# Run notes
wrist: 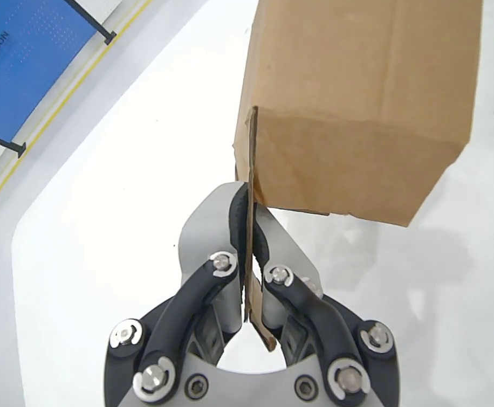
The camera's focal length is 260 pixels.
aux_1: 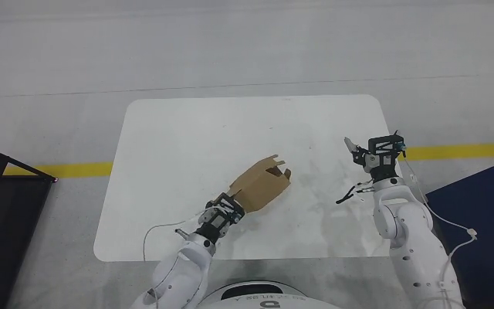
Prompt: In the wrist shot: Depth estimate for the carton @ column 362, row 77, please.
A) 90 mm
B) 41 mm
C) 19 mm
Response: A

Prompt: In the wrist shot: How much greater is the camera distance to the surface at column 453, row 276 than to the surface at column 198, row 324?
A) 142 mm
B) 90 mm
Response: B

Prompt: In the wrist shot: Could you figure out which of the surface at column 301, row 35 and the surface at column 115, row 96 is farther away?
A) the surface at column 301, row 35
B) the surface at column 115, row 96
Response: B

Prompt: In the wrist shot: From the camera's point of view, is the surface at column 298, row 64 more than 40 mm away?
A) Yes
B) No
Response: A

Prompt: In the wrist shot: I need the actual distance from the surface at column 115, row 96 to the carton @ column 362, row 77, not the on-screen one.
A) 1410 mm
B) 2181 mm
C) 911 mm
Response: B

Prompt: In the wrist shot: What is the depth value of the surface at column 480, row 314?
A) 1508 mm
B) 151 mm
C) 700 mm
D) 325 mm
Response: B

